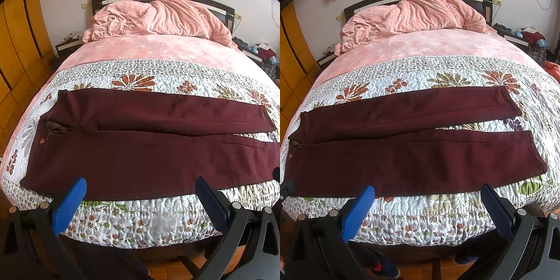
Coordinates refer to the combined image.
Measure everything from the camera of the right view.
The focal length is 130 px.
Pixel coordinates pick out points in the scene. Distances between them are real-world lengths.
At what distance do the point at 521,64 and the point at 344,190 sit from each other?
97.1 cm

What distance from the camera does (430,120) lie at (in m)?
0.333

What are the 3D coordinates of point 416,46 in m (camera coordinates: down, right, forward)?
(-0.563, -0.031, 0.656)

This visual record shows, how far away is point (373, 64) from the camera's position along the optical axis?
584 millimetres

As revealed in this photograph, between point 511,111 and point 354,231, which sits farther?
point 511,111

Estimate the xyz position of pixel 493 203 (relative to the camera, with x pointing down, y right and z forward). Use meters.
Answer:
(0.048, 0.056, 0.081)

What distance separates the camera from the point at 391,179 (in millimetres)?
267

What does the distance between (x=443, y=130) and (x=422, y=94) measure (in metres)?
0.148

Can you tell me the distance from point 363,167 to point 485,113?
342mm

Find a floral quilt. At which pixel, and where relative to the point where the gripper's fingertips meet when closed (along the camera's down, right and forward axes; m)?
(449, 71), offset (-0.306, 0.099, 0.322)

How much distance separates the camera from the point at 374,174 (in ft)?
0.907

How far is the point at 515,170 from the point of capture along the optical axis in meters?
0.232

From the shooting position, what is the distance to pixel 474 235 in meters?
0.192

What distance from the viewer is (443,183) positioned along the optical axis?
247 millimetres

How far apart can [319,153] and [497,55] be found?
937 millimetres

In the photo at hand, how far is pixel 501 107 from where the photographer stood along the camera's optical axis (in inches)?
12.97

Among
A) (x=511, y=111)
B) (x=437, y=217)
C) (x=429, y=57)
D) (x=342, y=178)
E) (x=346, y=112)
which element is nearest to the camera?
(x=437, y=217)
